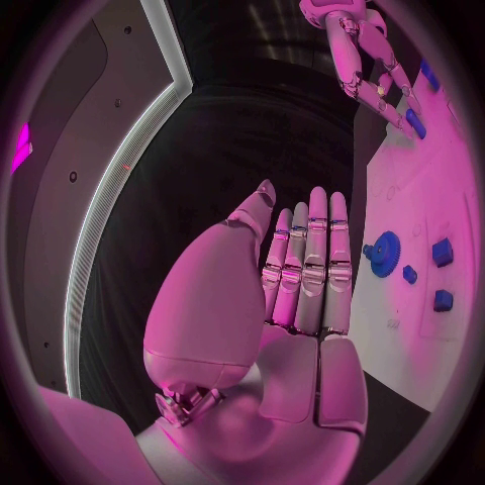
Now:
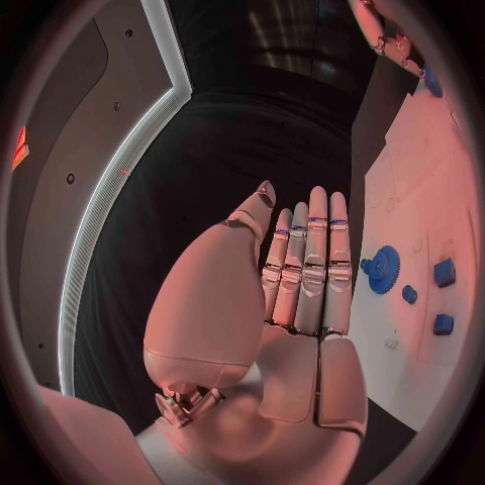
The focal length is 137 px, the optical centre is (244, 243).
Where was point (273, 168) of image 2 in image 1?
[275, 159]
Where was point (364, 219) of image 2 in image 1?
[366, 208]
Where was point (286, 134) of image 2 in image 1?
[288, 126]
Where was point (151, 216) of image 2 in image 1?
[154, 210]
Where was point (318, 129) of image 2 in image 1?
[320, 121]
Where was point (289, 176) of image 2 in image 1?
[292, 167]
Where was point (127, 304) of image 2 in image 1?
[132, 298]
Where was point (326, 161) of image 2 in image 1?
[329, 152]
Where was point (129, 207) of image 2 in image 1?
[133, 202]
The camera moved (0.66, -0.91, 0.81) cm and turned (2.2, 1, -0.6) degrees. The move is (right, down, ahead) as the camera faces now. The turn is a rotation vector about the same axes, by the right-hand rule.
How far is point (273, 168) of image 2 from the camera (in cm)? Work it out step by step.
Same point in image 1: (275, 159)
Lens distortion: too large to triangulate
Depth by eye ≈ 71.5 cm
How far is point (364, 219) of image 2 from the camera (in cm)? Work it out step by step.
Same point in image 1: (366, 208)
Lens distortion: too large to triangulate
Depth by eye ≈ 23.5 cm
